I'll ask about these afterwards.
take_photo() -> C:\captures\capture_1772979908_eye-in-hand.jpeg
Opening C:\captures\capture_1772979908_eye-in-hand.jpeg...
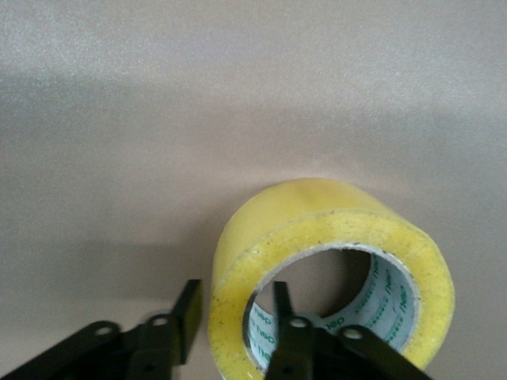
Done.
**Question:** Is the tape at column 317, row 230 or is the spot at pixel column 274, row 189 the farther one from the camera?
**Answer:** The spot at pixel column 274, row 189 lies farther out.

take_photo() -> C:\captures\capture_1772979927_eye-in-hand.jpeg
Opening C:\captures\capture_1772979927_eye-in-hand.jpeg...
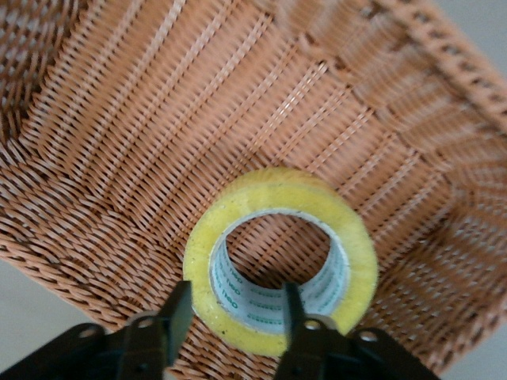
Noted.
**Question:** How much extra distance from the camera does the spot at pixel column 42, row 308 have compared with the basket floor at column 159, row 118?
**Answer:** That's about 0.050 meters.

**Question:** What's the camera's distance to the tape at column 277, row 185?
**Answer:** Looks like 0.167 meters.

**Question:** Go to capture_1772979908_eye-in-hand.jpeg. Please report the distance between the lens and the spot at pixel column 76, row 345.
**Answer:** I'd estimate 0.103 meters.

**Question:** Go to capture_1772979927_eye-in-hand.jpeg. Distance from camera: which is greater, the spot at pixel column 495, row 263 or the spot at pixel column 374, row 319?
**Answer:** Probably the spot at pixel column 374, row 319.

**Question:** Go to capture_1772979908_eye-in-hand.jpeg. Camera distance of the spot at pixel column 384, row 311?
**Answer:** The spot at pixel column 384, row 311 sits about 0.161 meters away.

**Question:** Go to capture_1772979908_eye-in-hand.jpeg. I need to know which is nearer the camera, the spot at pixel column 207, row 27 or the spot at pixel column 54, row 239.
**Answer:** The spot at pixel column 207, row 27 is closer to the camera.

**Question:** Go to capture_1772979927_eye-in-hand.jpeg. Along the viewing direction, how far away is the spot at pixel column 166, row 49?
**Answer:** About 0.199 meters from the camera.

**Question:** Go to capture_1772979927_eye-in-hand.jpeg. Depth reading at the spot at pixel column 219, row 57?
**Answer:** About 0.199 meters from the camera.

